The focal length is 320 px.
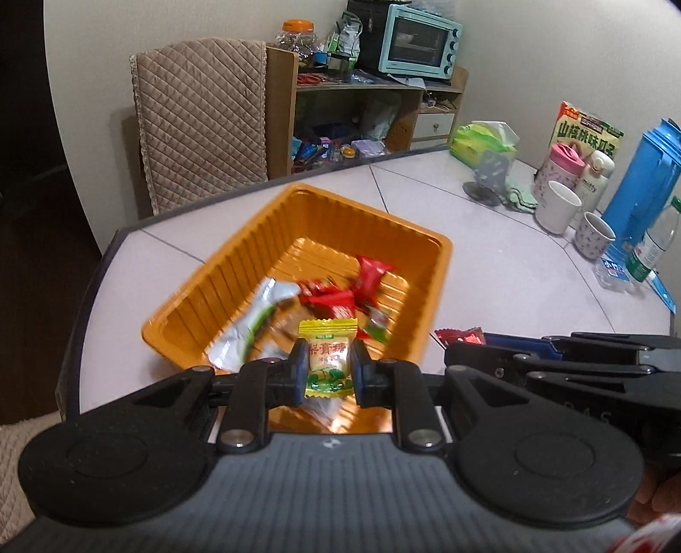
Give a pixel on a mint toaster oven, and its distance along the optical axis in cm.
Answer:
(419, 42), 106.2 cm

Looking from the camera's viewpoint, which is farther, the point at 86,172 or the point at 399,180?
the point at 86,172

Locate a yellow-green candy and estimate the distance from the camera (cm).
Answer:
(328,357), 15.4 cm

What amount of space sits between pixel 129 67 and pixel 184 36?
220mm

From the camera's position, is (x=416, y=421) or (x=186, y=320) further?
(x=186, y=320)

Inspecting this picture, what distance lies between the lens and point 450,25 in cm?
100.6

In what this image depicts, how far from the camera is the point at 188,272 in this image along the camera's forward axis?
0.365 meters

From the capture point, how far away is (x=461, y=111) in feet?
4.316

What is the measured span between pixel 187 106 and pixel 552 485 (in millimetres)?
1072

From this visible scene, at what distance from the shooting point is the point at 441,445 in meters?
0.058

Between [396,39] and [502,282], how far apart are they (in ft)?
3.568

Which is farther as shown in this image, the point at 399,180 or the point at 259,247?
the point at 399,180

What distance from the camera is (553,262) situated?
19.23 inches

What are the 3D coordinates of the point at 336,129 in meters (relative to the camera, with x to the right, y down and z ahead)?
(-0.014, -0.626, 1.262)

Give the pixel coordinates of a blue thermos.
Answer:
[640,168]

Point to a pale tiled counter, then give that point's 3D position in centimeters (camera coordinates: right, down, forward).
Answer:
(490, 271), at (22.5, -0.6, 44.5)

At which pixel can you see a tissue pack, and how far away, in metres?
[484, 141], 0.647 metres

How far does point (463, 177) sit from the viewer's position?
2.147 ft

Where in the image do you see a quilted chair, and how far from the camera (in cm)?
[202, 121], 86.4 cm

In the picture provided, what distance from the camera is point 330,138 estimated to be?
1245 mm

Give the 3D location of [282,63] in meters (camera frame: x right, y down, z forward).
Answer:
(-0.170, -0.637, 0.796)

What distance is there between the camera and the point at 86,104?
725mm

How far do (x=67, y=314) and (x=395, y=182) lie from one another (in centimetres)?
141.6
